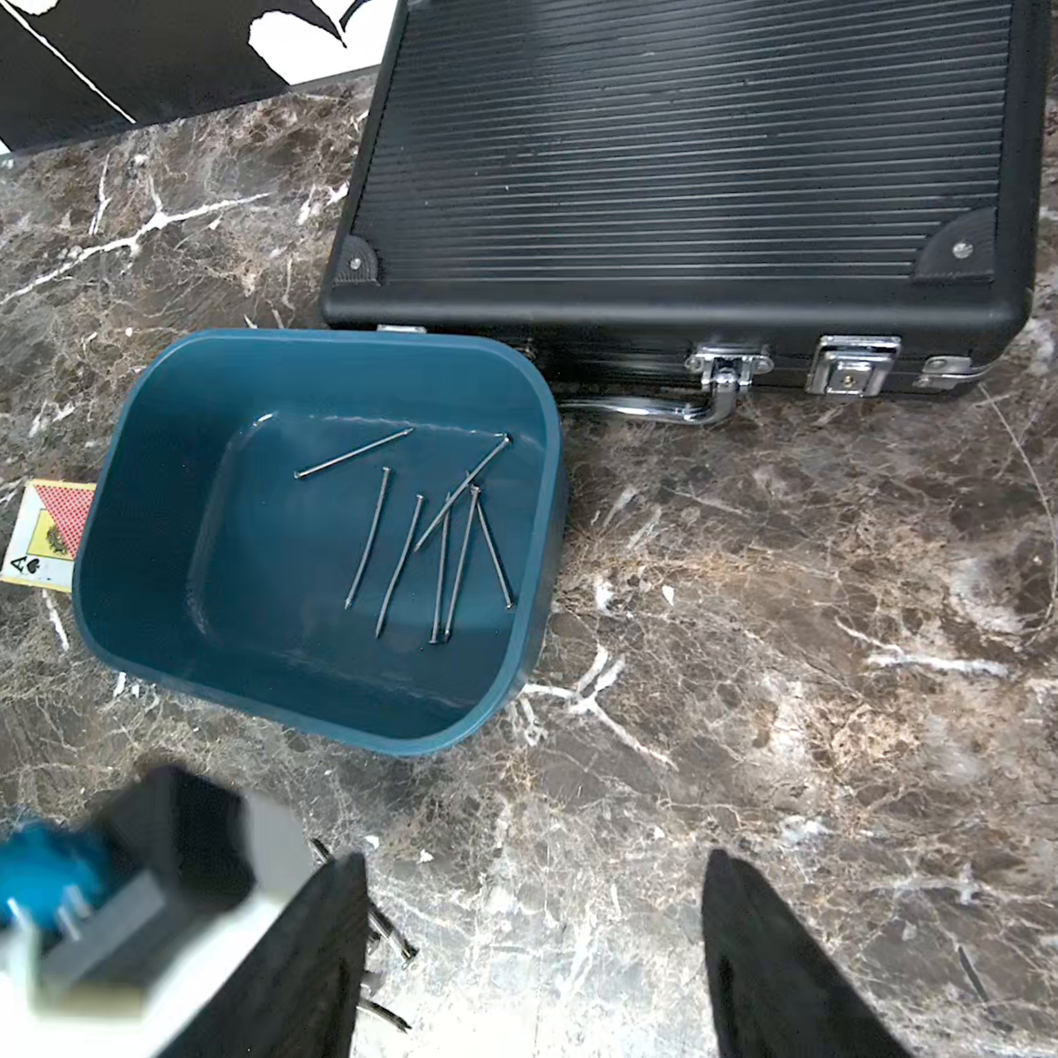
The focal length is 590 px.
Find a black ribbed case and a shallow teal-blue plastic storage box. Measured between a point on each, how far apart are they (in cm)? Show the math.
Black ribbed case: at (644, 178), depth ≈ 25.2 cm
Shallow teal-blue plastic storage box: at (220, 548), depth ≈ 35.5 cm
Gap across the image ≈ 27.6 cm
Depth gap = 35.5 - 25.2 = 10.3 cm
Straight-line distance = √(gap across the image² + depth gap²) = √(27.6² + 10.3²) = 29.5 cm
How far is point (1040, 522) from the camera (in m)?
0.235
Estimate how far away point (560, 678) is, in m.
0.280
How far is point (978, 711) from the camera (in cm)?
22.8
